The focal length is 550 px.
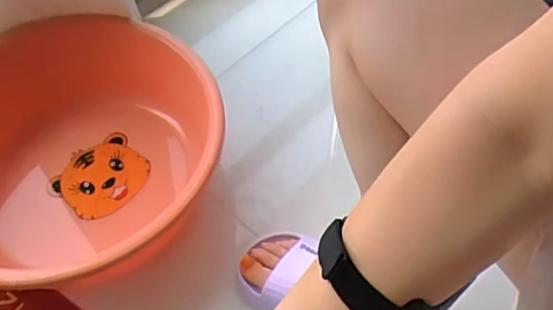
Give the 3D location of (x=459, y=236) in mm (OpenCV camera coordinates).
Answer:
(100, 44, 299)

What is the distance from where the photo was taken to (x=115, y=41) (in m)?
0.729

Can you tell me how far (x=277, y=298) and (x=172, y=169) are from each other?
24.2cm

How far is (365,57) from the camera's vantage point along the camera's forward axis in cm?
40.3

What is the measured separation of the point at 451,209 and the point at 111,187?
1.786 feet

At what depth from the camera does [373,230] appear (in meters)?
0.314

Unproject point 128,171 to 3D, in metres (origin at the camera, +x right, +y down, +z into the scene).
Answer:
(-0.200, 0.022, 0.753)

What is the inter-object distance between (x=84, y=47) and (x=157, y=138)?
0.160m

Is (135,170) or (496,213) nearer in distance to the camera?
(496,213)

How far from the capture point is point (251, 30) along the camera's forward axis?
134.7cm

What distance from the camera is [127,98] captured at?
0.790 m

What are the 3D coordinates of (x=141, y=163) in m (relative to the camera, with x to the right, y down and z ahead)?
(-0.186, 0.010, 0.761)

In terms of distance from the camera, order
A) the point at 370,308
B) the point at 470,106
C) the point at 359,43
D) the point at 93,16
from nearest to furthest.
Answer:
the point at 470,106 → the point at 370,308 → the point at 359,43 → the point at 93,16

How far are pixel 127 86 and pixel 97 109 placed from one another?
71 millimetres

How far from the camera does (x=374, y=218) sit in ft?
1.035

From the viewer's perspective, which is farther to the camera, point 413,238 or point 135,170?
point 135,170

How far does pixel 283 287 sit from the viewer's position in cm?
63.6

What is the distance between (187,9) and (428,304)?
108.5 cm

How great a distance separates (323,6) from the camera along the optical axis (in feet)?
1.385

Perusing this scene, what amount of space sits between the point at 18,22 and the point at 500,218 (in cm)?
65.4

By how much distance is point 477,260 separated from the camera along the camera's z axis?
307 millimetres

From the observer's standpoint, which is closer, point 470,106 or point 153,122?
point 470,106

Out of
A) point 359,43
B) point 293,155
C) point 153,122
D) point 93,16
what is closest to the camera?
point 359,43
